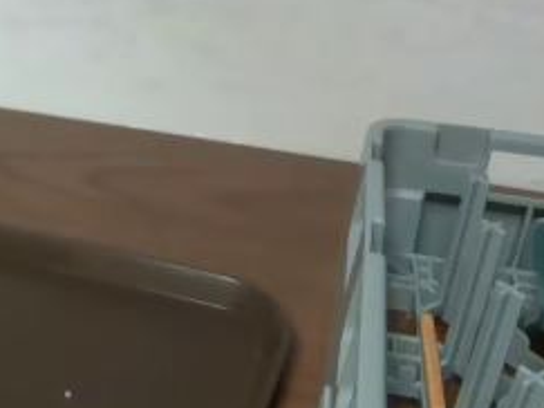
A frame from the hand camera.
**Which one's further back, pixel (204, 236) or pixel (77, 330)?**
Pixel (204, 236).

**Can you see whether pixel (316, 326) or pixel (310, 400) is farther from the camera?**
Pixel (316, 326).

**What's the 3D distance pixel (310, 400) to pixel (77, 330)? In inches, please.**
5.1 in.

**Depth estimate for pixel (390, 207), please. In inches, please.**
17.7 in.

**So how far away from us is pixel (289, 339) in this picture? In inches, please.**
15.7 in.

